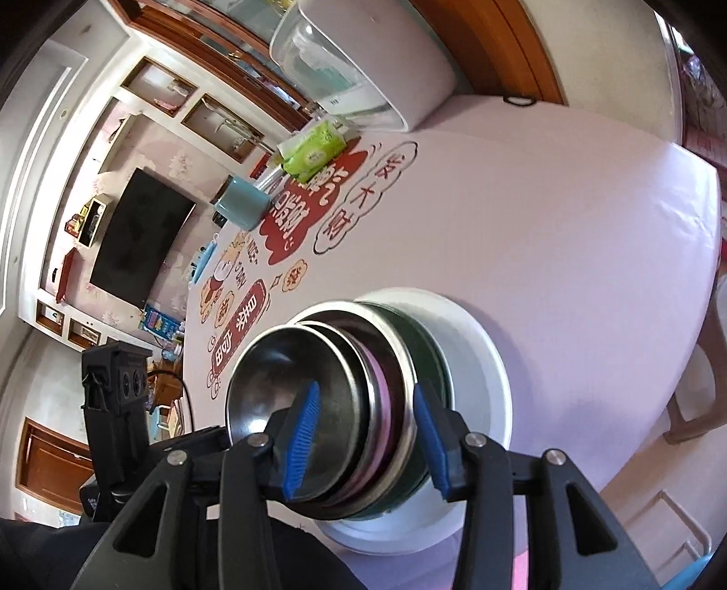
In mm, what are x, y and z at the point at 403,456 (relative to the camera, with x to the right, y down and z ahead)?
(21, 83, 127)

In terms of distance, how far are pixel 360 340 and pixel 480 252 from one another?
0.141 meters

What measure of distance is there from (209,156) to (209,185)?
25.3 centimetres

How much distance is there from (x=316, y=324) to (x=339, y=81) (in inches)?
19.18

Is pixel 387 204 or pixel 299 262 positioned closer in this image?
pixel 387 204

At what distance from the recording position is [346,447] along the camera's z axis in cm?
12.8

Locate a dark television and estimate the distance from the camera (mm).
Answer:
[139,236], 1702 mm

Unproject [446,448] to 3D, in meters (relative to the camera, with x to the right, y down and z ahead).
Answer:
(0.025, 0.045, 0.071)

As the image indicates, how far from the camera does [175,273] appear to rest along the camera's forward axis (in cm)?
206.8

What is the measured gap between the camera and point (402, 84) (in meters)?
0.319

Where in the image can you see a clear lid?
(328, 68)

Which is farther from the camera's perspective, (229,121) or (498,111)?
(229,121)

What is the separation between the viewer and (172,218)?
1797 mm

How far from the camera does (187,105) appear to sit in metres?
1.378

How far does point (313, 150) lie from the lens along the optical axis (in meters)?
0.516

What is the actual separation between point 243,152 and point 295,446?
2263 mm

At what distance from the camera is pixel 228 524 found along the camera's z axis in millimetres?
41

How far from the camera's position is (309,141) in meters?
0.517

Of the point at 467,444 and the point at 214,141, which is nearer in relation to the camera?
the point at 467,444
